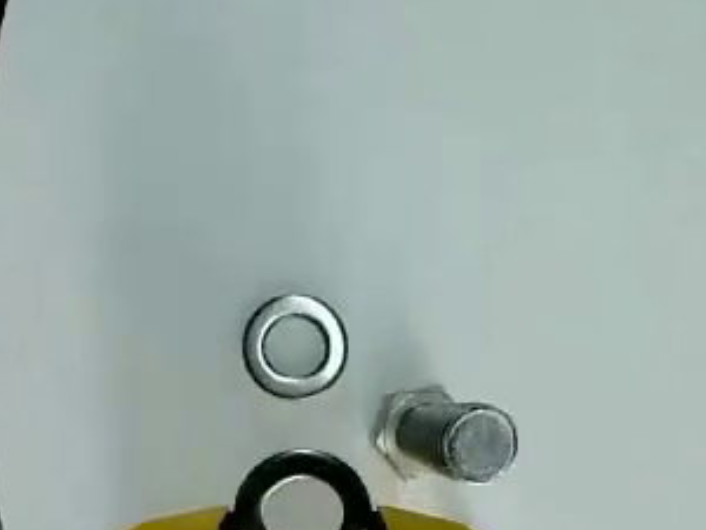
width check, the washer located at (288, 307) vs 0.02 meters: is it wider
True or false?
true
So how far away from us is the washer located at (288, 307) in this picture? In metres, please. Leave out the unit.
0.179
